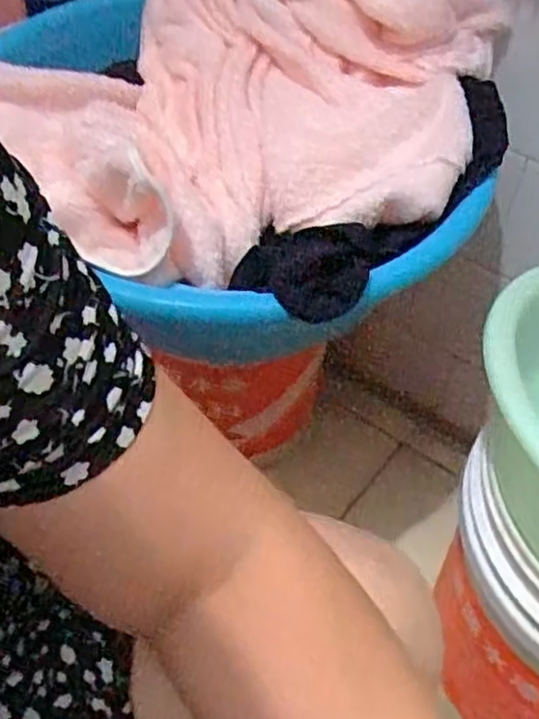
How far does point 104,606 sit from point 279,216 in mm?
383

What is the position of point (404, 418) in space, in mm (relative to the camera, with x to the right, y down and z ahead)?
(194, 85, 1047)

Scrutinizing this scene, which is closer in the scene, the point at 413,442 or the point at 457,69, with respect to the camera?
the point at 457,69

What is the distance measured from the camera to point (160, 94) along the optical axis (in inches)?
26.26

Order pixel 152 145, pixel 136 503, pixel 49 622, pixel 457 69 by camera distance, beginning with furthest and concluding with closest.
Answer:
pixel 457 69 > pixel 152 145 > pixel 49 622 > pixel 136 503

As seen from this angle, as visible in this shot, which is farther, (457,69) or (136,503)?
(457,69)

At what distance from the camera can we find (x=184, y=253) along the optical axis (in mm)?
559

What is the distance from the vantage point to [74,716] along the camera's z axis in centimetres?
37.7

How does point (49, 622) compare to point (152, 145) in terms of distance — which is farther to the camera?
point (152, 145)

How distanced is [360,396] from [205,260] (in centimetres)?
55.1

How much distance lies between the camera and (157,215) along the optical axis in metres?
0.52

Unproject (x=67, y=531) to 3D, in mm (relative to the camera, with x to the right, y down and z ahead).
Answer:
(-77, 65, 285)

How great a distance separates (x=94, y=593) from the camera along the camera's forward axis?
0.31 meters

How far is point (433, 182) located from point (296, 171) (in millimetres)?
121

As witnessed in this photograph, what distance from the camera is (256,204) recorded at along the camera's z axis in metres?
0.62

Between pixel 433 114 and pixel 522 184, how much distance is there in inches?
8.76

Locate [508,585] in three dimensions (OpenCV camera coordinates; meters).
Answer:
(0.192, 0.181, 0.586)

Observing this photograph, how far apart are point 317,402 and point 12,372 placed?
862 mm

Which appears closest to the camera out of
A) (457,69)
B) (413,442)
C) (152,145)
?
(152,145)

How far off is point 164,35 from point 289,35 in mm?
119

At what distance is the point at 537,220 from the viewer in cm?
78.3

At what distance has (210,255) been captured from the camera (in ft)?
1.84

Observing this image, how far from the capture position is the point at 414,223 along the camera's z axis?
563mm
